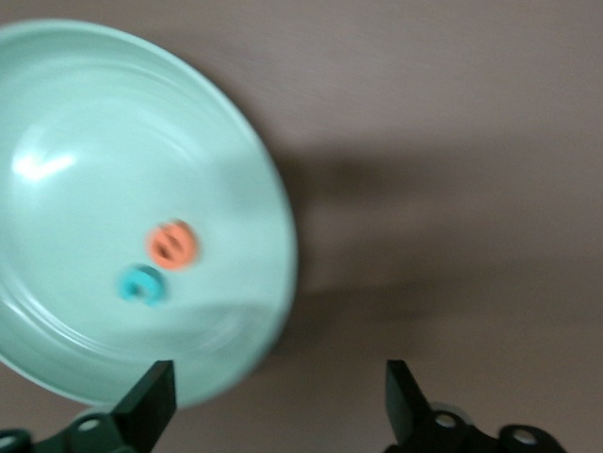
**the depth at the green plate at x=95, y=142?**
7.2 inches.

**How far is it from the green plate at x=95, y=142 over to the spot at x=268, y=78?**
3.7 inches.

**Quick check: how far is the spot at x=244, y=382 from the spot at x=455, y=298?**
5.3 inches.

**What is the depth value of the spot at x=244, y=382?**
8.8 inches.

**How far from the camera would you say the spot at x=376, y=256 is?**
7.7 inches.

**How far is the spot at x=495, y=206 to the spot at x=376, y=256?**
2.5 inches.

